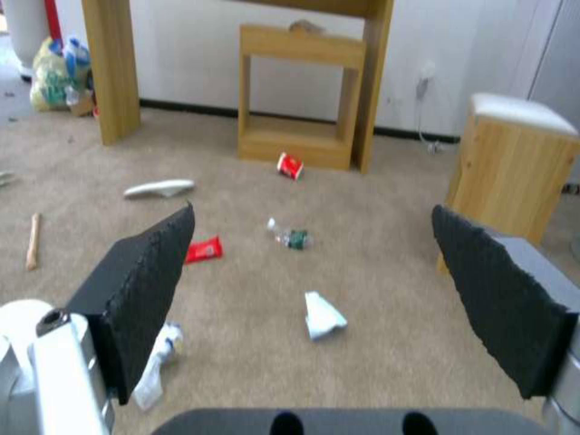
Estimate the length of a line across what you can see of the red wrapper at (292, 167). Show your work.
Actual span ≈ 11.8 cm
Endpoints: (278, 160), (301, 172)
Apparent span = √((301 - 278)² + (172 - 160)²) = 26 px
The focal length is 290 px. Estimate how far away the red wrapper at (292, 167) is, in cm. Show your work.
Depth = focal length · actual span / apparent span = 290 · 11.8 / 26 = 131.6 cm
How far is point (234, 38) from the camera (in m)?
1.930
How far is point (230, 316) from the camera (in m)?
0.750
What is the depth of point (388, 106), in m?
2.065
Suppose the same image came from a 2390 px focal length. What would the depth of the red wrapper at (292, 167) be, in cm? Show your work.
Depth = focal length · actual span / apparent span = 2390 · 11.8 / 26 = 1084.7 cm
